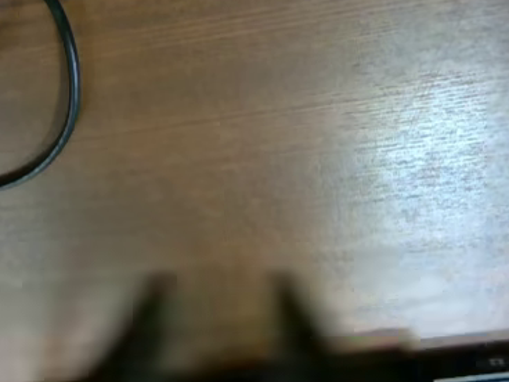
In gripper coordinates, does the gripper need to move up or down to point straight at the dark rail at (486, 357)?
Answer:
down
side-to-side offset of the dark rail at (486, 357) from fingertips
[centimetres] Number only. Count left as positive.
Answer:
-21.3
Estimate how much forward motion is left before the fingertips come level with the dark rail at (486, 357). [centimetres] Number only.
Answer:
18.1
